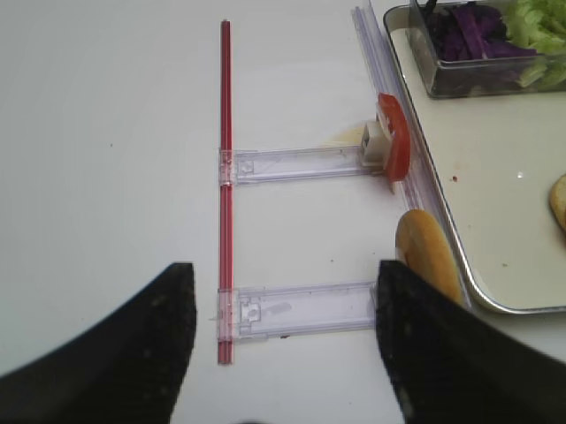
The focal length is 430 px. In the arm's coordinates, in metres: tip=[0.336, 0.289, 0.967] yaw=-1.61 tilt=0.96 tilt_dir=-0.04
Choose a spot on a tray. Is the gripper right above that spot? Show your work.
Tray: at (496, 149)
Spot straight below the gripper: (282, 405)
Error right in the picture ≈ 0.206 m
Error up in the picture ≈ 0.218 m
Picture right, in the arm's axes = (cos(yaw), sin(yaw)) = (cos(-1.61), sin(-1.61)) = (-0.039, -0.999)
Picture up, in the arm's axes = (-sin(yaw), cos(yaw)) = (0.999, -0.039)
Move = error right × picture right + error up × picture up = 0.206 × (-0.039, -0.999) + 0.218 × (0.999, -0.039) = (0.210, -0.214) m
Goal = tip + move = (0.336, 0.289) + (0.210, -0.214) = (0.546, 0.075) m
Length of the move = √(0.210² + (-0.214)²) = 0.300 m
Lined up (within 0.02 m)? 0.300 ≥ 0.02, so no
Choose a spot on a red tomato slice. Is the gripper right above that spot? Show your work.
Red tomato slice: at (398, 163)
Spot straight below the gripper: (282, 405)
Error right in the picture ≈ 0.097 m
Error up in the picture ≈ 0.173 m
Picture right, in the arm's axes = (cos(yaw), sin(yaw)) = (cos(-1.61), sin(-1.61)) = (-0.039, -0.999)
Picture up, in the arm's axes = (-sin(yaw), cos(yaw)) = (0.999, -0.039)
Move = error right × picture right + error up × picture up = 0.097 × (-0.039, -0.999) + 0.173 × (0.999, -0.039) = (0.169, -0.104) m
Goal = tip + move = (0.336, 0.289) + (0.169, -0.104) = (0.505, 0.185) m
Length of the move = √(0.169² + (-0.104)²) = 0.198 m
Lined up (within 0.02 m)? 0.198 ≥ 0.02, so no
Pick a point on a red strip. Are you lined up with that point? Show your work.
Red strip: at (226, 236)
Spot straight below the gripper: (282, 405)
Error right in the picture ≈ -0.046 m
Error up in the picture ≈ 0.130 m
Picture right, in the arm's axes = (cos(yaw), sin(yaw)) = (cos(-1.61), sin(-1.61)) = (-0.039, -0.999)
Picture up, in the arm's axes = (-sin(yaw), cos(yaw)) = (0.999, -0.039)
Move = error right × picture right + error up × picture up = -0.046 × (-0.039, -0.999) + 0.130 × (0.999, -0.039) = (0.132, 0.041) m
Goal = tip + move = (0.336, 0.289) + (0.132, 0.041) = (0.468, 0.330) m
Length of the move = √(0.132² + 0.041²) = 0.138 m
Lined up (within 0.02 m)? 0.138 ≥ 0.02, so no
